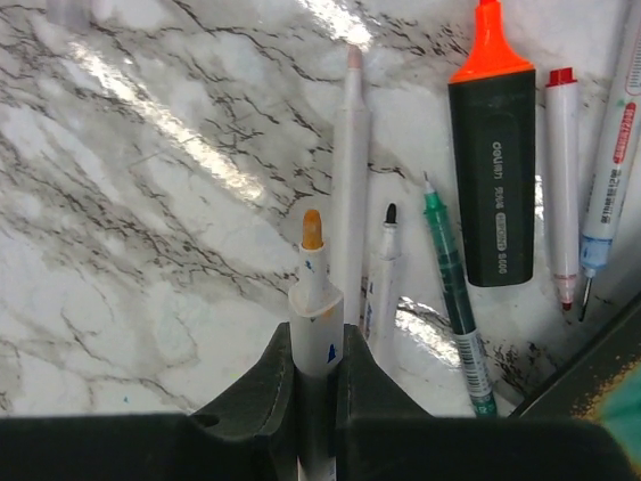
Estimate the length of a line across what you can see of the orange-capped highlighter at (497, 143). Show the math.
Actual size ≈ 2.6 cm
Edge pixels: (453, 143), (534, 143)
Size in the image = 534 - 453 = 81 px
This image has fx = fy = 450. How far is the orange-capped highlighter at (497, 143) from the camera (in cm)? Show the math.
Distance from the camera = focal length * actual size / size in the image = 450 * 2.6 / 81 = 14.4 cm
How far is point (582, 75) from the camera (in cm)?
14.9
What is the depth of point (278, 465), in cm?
8.0
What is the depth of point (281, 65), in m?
0.161
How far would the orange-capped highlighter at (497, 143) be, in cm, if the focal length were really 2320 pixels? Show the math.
Distance from the camera = focal length * actual size / size in the image = 2320 * 2.6 / 81 = 74.5 cm
